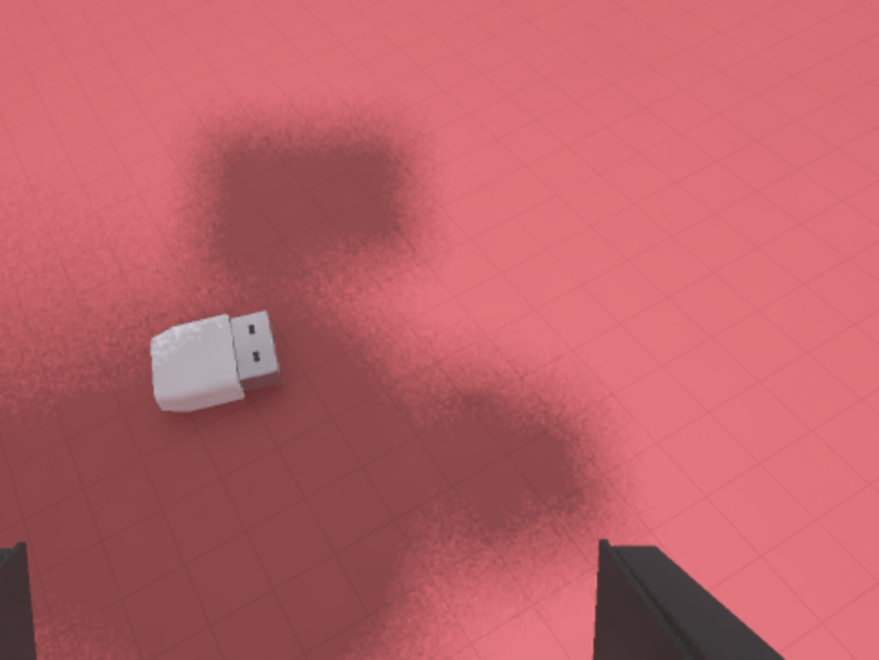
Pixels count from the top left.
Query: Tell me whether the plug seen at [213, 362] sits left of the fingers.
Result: yes
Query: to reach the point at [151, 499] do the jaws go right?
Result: no
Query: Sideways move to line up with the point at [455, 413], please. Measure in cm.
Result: That's 2.9 cm to the right.
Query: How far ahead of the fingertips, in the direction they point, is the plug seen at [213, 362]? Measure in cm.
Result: Close to 9.3 cm.
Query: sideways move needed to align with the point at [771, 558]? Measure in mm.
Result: 88 mm to the right, more or less.
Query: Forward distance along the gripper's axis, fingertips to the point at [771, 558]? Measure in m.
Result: Still 0.056 m.
